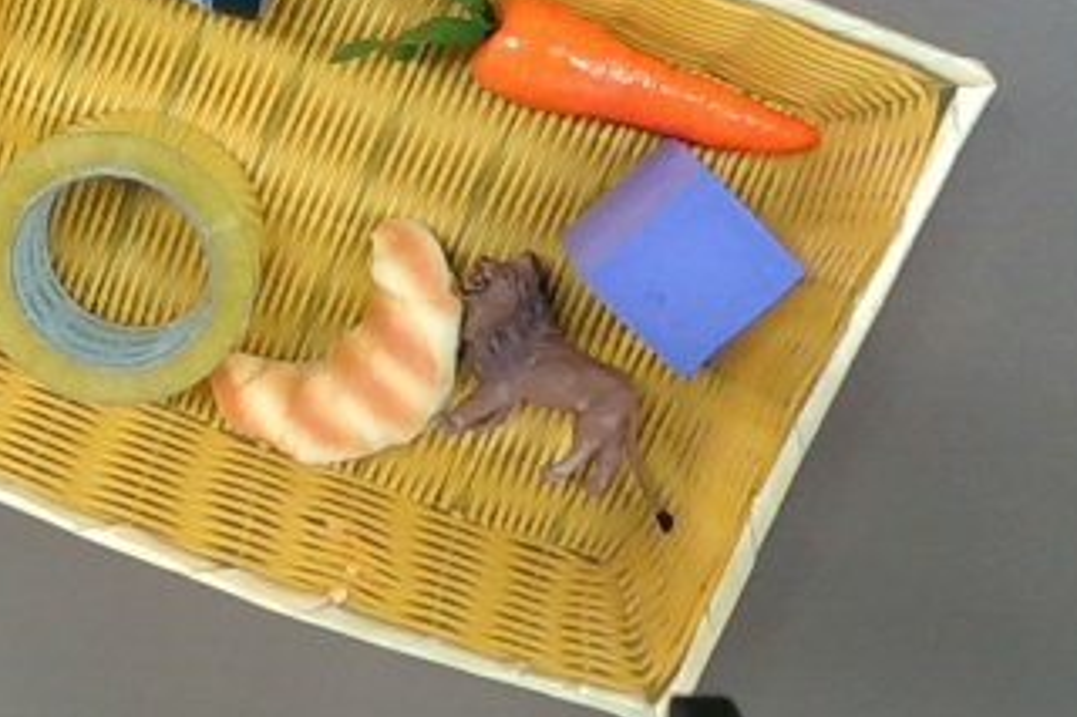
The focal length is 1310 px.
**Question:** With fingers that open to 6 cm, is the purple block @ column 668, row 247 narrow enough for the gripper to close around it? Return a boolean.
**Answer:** false

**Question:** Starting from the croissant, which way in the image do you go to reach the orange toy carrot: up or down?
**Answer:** up

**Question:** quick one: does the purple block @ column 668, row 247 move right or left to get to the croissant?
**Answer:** left

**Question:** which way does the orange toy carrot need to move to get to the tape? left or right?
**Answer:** left

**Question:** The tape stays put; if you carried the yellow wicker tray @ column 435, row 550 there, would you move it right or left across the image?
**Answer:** left

